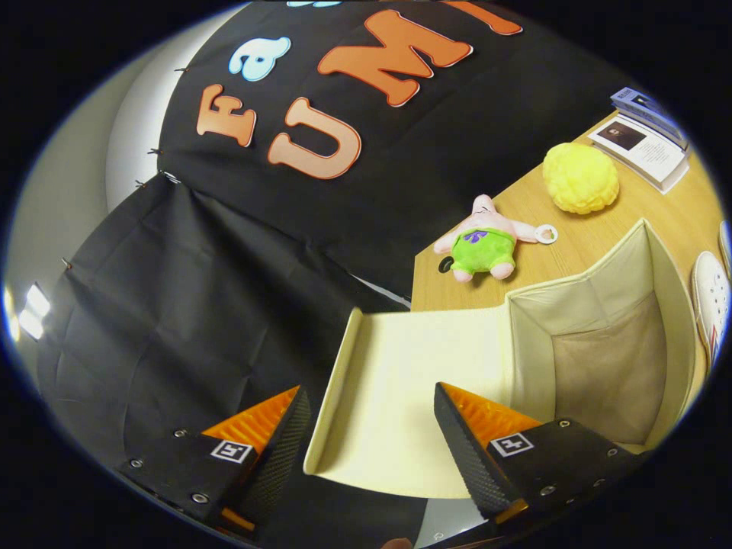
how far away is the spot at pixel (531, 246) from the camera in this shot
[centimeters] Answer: 42.8 centimeters
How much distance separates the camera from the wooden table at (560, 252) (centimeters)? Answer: 35.4 centimeters
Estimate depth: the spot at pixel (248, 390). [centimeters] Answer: 61.8 centimeters
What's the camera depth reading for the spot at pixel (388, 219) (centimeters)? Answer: 87.5 centimeters
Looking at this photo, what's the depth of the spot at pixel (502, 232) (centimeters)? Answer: 41.7 centimeters
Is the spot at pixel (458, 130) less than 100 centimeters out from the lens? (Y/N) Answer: Y
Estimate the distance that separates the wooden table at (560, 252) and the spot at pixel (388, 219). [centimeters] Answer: 61.4 centimeters
